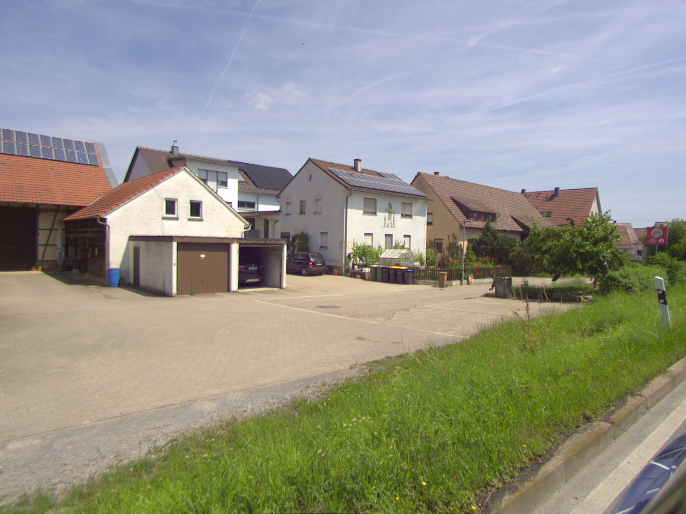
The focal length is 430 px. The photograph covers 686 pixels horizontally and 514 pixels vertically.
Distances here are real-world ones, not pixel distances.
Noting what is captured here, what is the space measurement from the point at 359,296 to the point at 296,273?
1444cm

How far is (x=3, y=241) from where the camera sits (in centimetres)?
2779

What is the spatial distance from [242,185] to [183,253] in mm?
23387

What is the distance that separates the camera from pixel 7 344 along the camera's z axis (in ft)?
27.4

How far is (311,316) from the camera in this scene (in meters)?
13.4

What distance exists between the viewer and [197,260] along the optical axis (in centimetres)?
1863

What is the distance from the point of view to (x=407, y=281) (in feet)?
91.1

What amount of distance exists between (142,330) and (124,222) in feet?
45.8

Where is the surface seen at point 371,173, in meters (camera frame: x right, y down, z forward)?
(2.58, -7.44, 39.40)

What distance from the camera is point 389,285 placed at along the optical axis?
26611 millimetres

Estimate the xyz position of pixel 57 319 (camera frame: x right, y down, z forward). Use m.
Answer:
(-8.00, 1.70, 11.58)

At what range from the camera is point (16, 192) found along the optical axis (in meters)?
27.1

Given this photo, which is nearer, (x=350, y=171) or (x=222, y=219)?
(x=222, y=219)

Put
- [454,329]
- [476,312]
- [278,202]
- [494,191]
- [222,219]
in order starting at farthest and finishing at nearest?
[494,191] > [278,202] > [222,219] > [476,312] > [454,329]

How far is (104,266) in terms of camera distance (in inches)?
844

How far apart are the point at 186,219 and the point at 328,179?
13.2 meters

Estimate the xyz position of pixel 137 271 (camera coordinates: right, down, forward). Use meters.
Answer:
(-10.28, 0.71, 20.88)

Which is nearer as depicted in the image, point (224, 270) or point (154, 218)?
point (224, 270)

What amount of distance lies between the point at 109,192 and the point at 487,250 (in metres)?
32.9

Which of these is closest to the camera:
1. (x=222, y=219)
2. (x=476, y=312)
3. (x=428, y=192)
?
(x=476, y=312)

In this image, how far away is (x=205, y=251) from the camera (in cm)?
1887

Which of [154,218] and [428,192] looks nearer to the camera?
[154,218]

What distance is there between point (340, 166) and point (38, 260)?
24145mm
